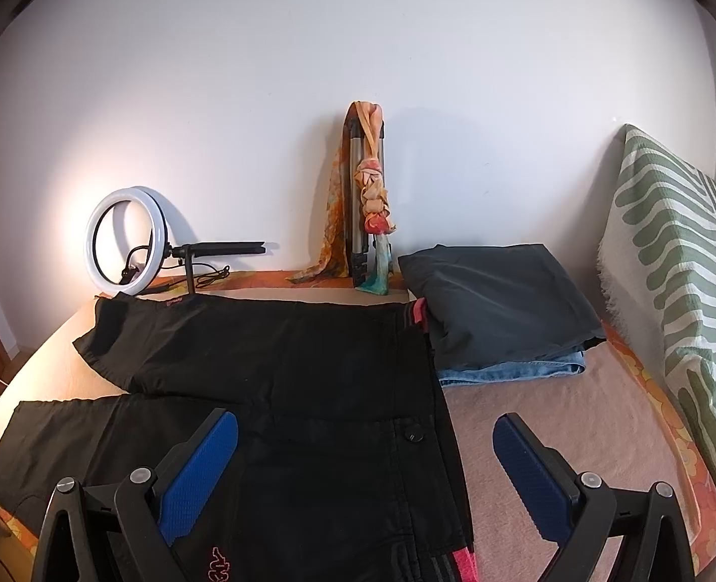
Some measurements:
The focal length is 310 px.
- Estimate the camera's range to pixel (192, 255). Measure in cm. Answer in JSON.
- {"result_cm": 57.9}
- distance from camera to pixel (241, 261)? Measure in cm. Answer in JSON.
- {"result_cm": 62.9}
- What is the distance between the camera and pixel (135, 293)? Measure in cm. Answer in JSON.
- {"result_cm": 56.5}
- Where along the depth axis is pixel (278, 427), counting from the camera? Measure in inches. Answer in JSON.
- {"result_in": 10.8}
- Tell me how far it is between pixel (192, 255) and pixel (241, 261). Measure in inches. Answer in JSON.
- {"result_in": 4.3}
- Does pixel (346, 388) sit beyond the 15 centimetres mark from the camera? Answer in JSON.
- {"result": true}
